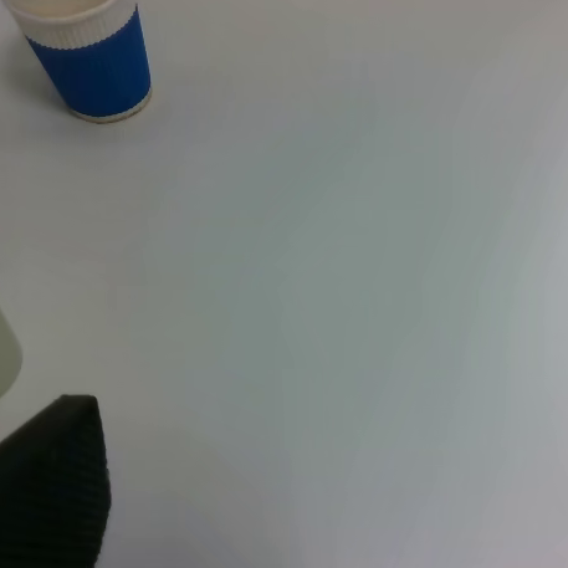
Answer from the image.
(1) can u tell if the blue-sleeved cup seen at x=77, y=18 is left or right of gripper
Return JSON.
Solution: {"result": "left"}
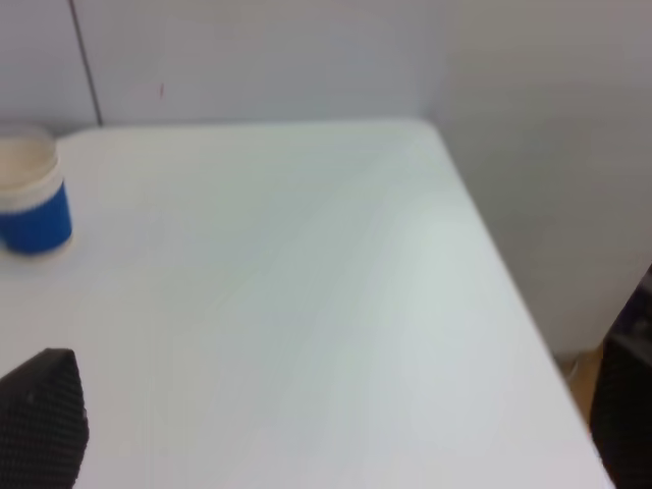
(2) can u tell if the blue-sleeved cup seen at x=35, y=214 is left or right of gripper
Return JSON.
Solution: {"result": "left"}
